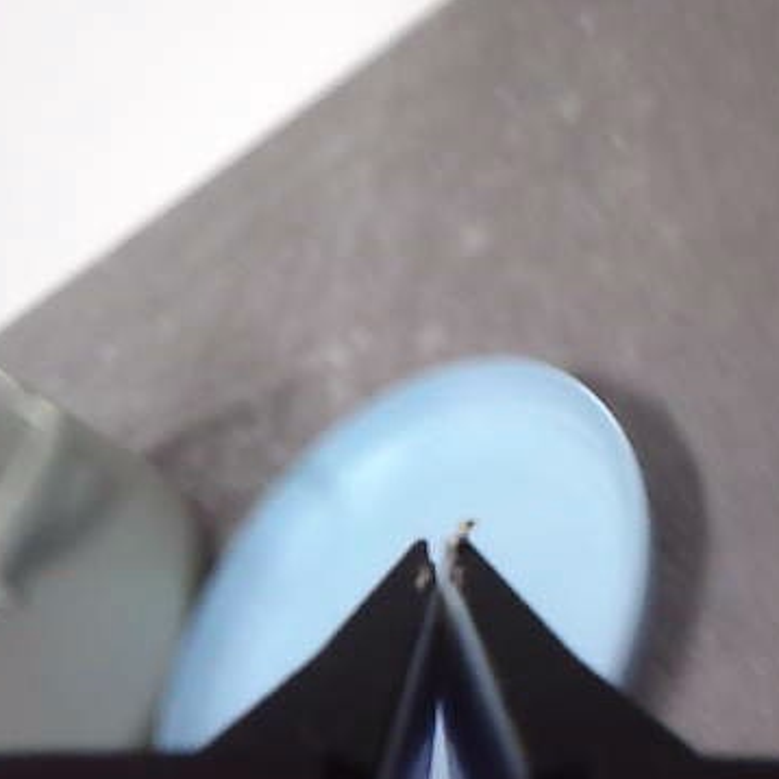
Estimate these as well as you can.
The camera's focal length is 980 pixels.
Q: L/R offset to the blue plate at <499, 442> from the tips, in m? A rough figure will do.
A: right 0.02
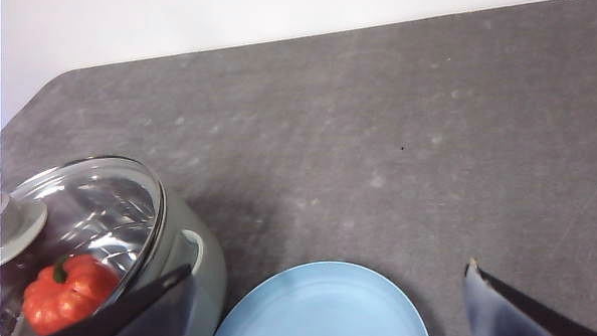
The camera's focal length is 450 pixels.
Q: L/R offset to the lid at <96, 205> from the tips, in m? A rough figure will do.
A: left 0.24
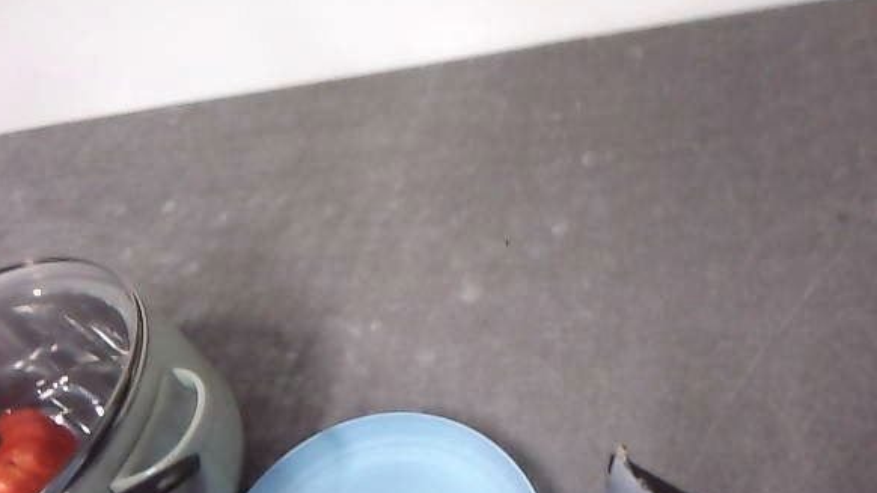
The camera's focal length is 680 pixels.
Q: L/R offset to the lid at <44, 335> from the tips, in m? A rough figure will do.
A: left 0.24
